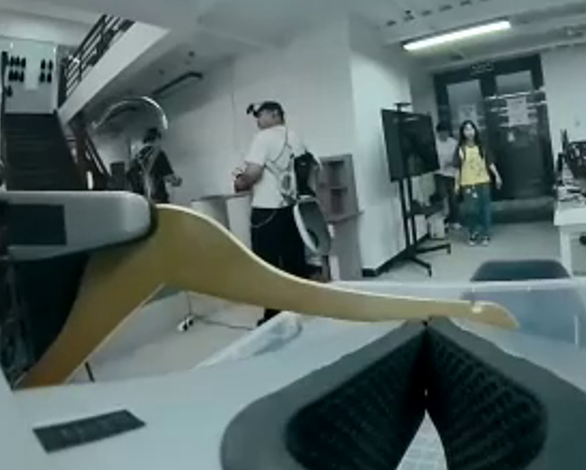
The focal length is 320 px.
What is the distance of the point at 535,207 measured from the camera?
12.583 feet

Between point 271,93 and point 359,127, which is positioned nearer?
point 359,127

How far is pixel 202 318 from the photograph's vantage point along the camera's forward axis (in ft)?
10.064

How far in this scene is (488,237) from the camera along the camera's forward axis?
3519 mm

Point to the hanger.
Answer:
(254, 280)

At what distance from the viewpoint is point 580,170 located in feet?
5.019

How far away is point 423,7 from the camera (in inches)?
106.35

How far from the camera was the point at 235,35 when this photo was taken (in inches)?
124.39

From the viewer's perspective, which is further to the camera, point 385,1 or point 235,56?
point 235,56

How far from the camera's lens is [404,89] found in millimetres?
3714

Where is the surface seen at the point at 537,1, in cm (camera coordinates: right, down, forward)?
(225.1, -230.0, 198.8)

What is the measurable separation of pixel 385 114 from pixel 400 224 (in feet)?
4.594

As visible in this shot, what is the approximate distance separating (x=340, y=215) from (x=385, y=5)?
7.359 feet

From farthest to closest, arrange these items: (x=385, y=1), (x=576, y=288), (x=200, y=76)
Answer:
(x=200, y=76) > (x=385, y=1) > (x=576, y=288)

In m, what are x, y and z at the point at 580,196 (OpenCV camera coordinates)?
(1.828, -0.163, 1.540)

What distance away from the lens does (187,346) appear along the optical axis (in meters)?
2.599

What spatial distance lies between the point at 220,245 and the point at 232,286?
0.084 feet

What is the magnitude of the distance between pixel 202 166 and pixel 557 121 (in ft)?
16.940
